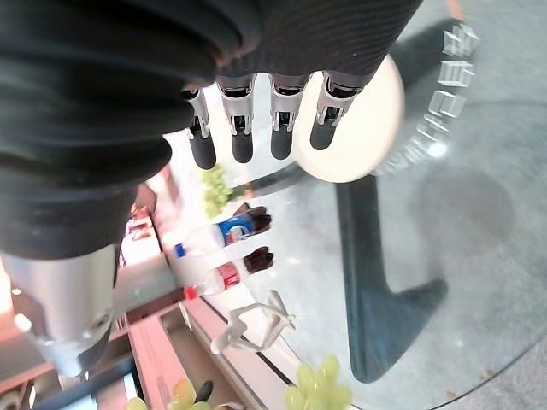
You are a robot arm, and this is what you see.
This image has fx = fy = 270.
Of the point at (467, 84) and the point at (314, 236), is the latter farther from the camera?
Yep
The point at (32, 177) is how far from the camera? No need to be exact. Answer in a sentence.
Its depth is about 4 cm.
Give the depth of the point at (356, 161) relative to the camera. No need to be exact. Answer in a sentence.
It's about 36 cm away.
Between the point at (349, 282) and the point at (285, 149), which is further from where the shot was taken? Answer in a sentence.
The point at (349, 282) is the farther one.
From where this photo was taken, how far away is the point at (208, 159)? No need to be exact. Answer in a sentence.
Its depth is about 16 cm.
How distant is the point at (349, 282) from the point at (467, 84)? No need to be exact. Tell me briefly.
Estimated: 34 cm.
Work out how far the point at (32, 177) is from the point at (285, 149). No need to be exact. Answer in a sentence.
I'd say 14 cm.
